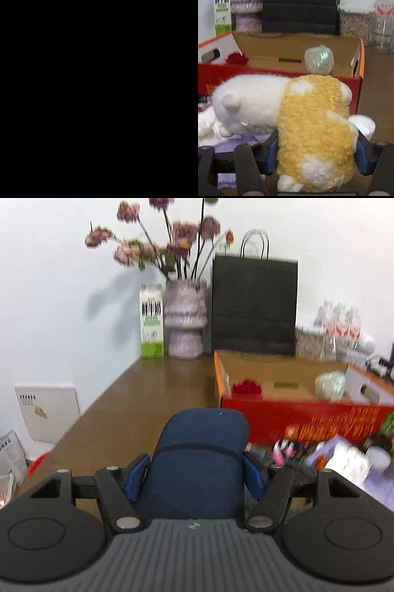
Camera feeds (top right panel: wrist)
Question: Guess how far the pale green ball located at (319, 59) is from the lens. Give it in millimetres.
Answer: 406 mm

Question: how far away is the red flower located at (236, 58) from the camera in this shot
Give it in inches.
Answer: 17.9 in

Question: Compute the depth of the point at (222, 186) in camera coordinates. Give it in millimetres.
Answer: 196 mm

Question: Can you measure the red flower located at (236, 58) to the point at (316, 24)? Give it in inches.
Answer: 12.6 in

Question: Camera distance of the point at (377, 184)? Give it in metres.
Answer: 0.064 m

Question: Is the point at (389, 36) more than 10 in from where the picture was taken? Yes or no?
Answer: yes

